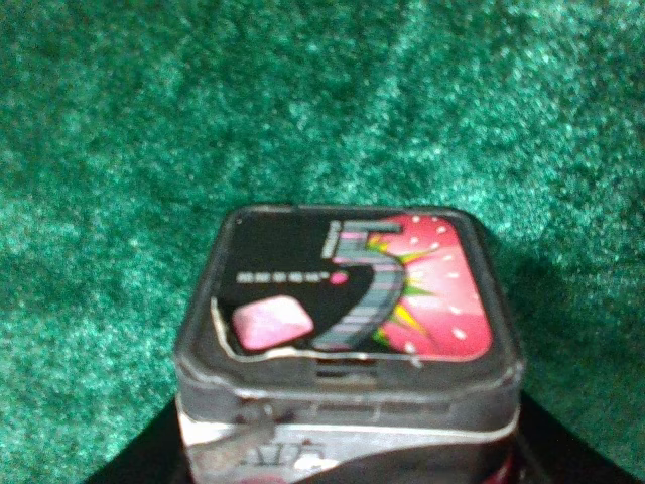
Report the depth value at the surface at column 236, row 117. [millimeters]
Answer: 96 mm
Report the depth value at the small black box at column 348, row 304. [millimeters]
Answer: 79 mm
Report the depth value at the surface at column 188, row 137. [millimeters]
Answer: 98 mm
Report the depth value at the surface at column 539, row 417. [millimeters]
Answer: 83 mm
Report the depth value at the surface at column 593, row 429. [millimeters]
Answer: 125 mm
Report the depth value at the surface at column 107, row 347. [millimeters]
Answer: 123 mm
